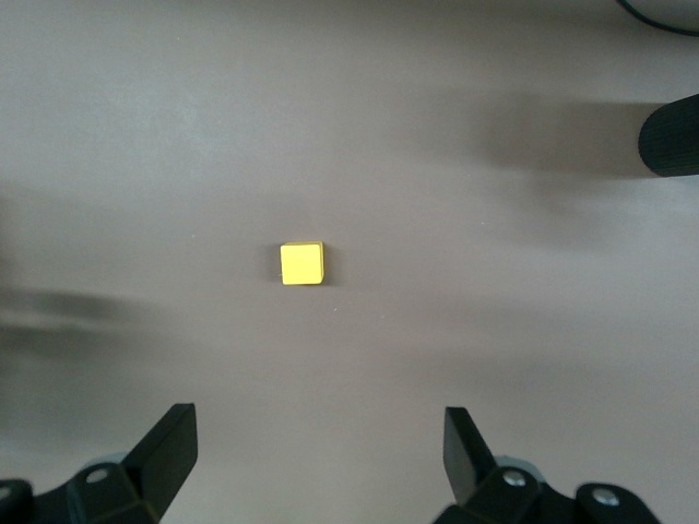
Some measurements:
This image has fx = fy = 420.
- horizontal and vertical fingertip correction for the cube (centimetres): left 4.9, up 1.6
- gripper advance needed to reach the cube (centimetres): 37.2
